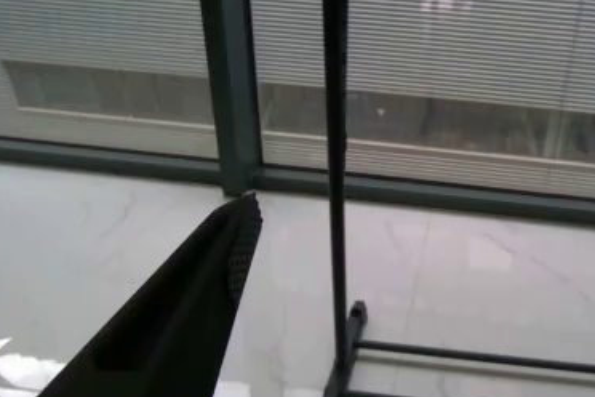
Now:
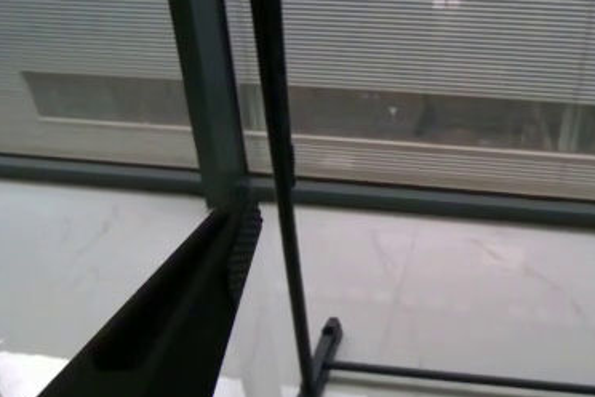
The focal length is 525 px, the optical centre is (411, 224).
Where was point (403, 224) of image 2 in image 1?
[417, 217]
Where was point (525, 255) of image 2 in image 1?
[533, 248]
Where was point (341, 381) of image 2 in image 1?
[370, 359]
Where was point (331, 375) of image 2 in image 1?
[360, 353]
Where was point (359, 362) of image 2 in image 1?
[385, 342]
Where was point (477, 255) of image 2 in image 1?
[489, 247]
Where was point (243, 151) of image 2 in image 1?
[260, 143]
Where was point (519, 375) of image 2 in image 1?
[535, 356]
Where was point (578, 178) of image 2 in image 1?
[580, 178]
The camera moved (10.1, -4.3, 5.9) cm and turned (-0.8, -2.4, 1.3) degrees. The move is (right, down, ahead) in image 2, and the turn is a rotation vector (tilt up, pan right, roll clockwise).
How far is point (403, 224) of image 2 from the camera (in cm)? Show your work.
Match in image 1: (417, 217)
Lens distortion: small
Without the rotation = (417, 217) rotated by (0.8, 2.4, -1.3) degrees = (439, 209)
Disparity in x = 439 - 403 = 36 px
Pixels from centre = 439 - 411 = 28 px
Depth = (focal length * move right - pixels from centre * move ahead) / disparity = (525 * 10.1 - 28 * 5.9) / 36 = (5302.5 - 165.2) / 36 = 5137.3 / 36 = 142.7 cm
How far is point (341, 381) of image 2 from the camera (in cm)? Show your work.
Match in image 1: (370, 359)
Lens distortion: small
Without the rotation = (370, 359) rotated by (0.8, 2.4, -1.3) degrees = (395, 352)
Disparity in x = 395 - 341 = 54 px
Pixels from centre = 395 - 411 = -16 px
Depth = (focal length * move right - pixels from centre * move ahead) / disparity = (525 * 10.1 - (-16) * 5.9) / 54 = (5302.5 - (-94.4)) / 54 = 5396.9 / 54 = 99.9 cm
